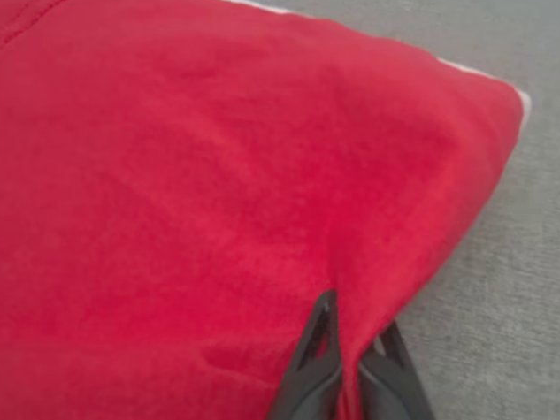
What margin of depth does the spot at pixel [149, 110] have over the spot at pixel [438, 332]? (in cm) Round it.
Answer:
Approximately 2 centimetres.
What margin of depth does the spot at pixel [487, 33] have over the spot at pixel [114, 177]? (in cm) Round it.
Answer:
Approximately 7 centimetres.
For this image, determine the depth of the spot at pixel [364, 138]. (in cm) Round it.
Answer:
Approximately 12 centimetres.
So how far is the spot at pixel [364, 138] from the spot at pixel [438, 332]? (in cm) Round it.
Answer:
Approximately 6 centimetres.
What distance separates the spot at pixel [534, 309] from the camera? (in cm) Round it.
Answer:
Approximately 13 centimetres.
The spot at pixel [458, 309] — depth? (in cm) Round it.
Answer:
Approximately 13 centimetres.
